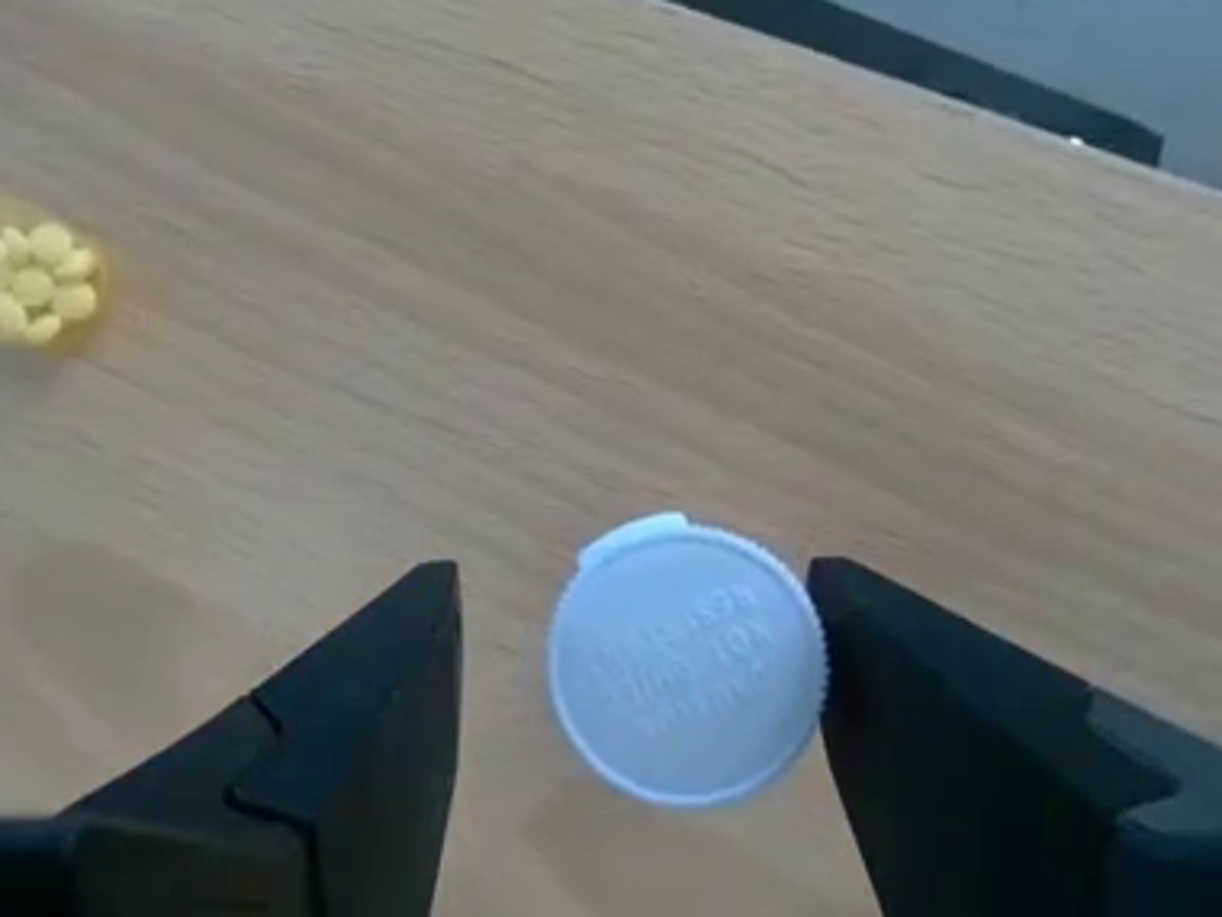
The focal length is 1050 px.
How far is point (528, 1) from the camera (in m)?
0.17
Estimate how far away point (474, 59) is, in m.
0.17
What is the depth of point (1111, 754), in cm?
6.5
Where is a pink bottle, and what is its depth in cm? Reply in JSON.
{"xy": [693, 661], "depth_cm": 9.6}
